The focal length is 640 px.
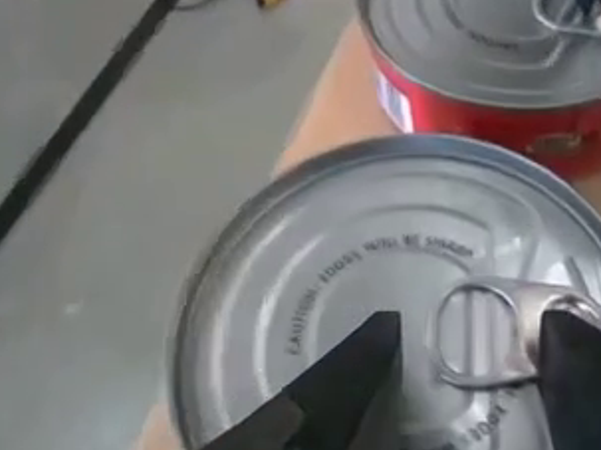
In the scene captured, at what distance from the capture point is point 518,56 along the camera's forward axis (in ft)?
0.474

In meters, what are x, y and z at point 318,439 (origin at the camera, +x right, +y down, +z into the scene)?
(0.002, 0.021, 0.064)

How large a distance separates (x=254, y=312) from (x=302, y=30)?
5.416 feet

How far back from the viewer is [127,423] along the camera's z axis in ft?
4.036

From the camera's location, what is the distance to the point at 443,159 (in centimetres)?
12.7

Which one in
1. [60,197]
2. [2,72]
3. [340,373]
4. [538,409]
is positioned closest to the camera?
[340,373]

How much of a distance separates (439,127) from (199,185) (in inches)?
54.02

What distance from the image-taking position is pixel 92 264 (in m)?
1.455

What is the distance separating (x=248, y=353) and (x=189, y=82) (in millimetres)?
1641

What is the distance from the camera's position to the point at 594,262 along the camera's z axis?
0.367 ft

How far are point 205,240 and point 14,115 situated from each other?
0.711 m

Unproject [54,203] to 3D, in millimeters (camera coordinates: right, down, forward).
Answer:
(-548, -50, 1580)

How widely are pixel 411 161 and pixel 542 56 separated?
4.6 centimetres

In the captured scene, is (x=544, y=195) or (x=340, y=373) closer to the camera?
(x=340, y=373)

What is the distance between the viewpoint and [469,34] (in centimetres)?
15.1

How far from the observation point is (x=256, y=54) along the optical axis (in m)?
1.682

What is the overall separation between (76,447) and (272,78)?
91.6 centimetres

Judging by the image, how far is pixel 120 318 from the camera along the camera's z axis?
1362mm

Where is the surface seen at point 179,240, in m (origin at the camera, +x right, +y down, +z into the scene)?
(-0.248, 0.034, 1.428)

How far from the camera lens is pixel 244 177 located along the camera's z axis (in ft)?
4.835

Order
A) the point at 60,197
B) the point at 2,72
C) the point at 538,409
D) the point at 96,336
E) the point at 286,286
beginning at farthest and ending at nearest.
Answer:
the point at 2,72 → the point at 60,197 → the point at 96,336 → the point at 286,286 → the point at 538,409

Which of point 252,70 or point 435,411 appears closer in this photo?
point 435,411
